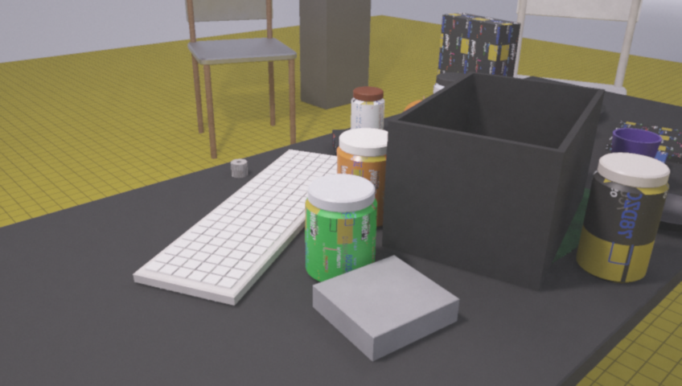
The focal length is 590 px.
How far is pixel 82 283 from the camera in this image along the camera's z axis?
68.0 centimetres

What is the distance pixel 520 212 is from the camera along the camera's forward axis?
65.2cm

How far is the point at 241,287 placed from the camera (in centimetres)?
65.2

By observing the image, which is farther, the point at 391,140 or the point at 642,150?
the point at 642,150

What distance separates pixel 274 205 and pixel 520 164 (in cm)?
35.2

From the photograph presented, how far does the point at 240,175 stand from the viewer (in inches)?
37.93

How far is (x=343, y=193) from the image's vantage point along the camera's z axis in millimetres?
651

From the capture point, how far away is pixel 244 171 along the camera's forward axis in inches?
37.99

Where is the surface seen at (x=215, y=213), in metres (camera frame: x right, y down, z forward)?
(-0.173, 0.028, 0.808)

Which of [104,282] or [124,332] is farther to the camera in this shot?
[104,282]

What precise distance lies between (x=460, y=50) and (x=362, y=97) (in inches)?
10.20

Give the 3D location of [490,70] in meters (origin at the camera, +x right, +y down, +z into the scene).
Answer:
(0.292, -0.238, 1.145)

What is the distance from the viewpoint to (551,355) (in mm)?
577

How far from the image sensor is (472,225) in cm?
68.8

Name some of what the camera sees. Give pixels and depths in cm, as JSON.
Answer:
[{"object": "jar", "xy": [622, 216], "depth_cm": 65.8}, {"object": "box", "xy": [384, 305], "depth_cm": 59.9}, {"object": "keyboard", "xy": [240, 233], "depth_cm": 75.7}]

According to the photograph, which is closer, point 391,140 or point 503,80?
point 391,140

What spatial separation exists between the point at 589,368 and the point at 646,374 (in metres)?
1.025

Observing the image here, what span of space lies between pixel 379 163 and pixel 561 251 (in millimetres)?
261
